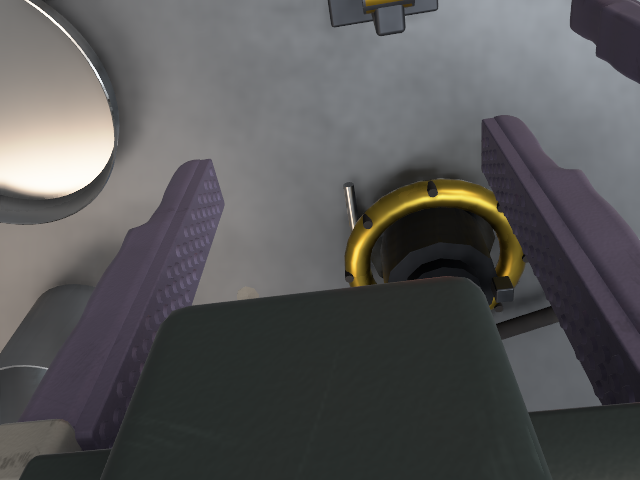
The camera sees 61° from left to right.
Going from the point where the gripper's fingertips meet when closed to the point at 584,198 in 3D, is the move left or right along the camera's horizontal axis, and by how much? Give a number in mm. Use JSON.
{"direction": "right", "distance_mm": 47}

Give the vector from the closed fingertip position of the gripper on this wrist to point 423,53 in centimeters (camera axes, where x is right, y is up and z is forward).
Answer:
(9.3, 15.9, 36.5)

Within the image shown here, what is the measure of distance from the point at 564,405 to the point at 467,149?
1.541 ft

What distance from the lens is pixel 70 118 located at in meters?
0.572

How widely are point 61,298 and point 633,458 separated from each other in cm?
72.5

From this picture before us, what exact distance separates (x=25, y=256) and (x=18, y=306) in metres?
0.091

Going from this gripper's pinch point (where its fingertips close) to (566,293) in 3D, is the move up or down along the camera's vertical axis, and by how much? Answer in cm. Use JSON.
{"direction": "down", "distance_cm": 3.3}

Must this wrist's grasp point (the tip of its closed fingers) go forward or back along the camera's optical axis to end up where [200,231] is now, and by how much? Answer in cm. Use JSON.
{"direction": "back", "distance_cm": 2.2}

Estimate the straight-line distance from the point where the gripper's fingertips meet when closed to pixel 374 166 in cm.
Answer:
44.2

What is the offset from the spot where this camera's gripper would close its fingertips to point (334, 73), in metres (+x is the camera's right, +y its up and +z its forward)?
(0.006, 0.144, 0.377)

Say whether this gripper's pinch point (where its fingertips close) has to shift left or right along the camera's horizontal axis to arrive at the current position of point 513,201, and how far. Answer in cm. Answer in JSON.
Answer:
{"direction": "right", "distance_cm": 3.8}

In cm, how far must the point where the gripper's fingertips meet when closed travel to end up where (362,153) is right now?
43.4

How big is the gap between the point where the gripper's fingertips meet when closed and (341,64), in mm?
402

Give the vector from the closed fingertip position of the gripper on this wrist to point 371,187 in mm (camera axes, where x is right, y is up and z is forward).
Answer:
(50, 36, 450)

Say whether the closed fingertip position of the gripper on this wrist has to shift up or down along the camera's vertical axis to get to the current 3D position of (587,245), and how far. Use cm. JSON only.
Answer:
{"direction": "down", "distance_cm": 2.5}

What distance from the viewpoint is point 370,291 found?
0.050m

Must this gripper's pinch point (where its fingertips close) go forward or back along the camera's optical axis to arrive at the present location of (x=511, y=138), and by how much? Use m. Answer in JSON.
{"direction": "back", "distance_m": 0.024}

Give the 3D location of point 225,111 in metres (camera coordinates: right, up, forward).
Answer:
(-0.099, 0.135, 0.569)

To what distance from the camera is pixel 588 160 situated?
0.592 meters

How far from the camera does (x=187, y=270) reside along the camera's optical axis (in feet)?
0.439
